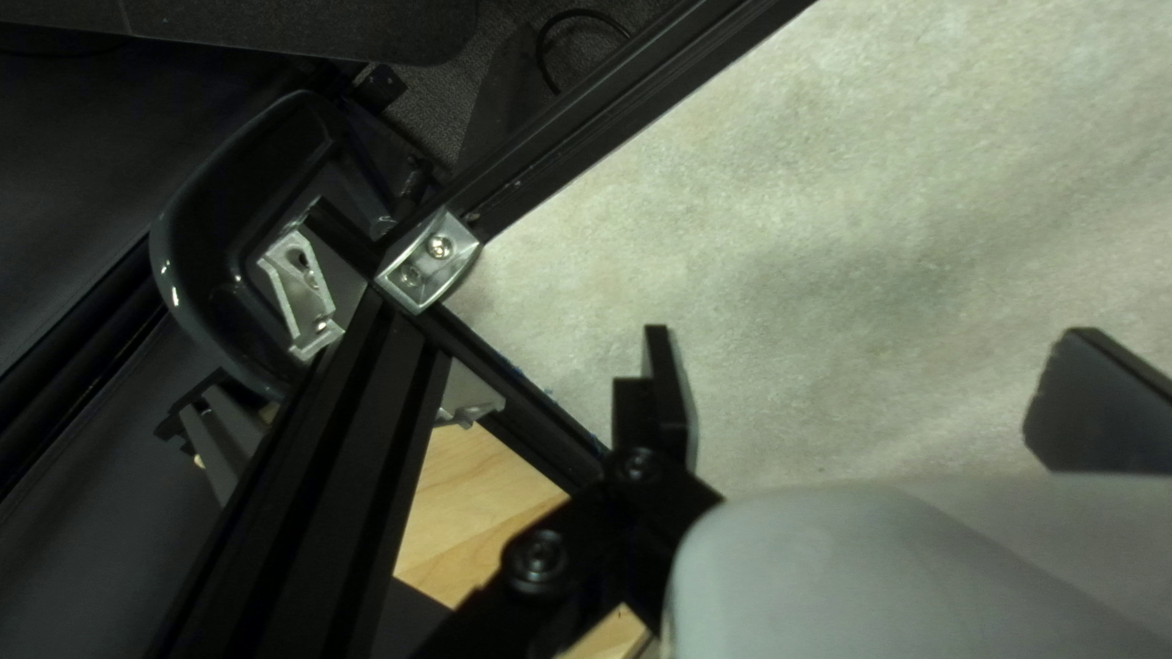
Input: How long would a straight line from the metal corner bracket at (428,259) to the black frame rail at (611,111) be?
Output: 3.1 inches.
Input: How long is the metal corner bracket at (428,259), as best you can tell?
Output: 1.4 inches.
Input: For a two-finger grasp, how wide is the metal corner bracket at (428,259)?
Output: 0.8 inches.
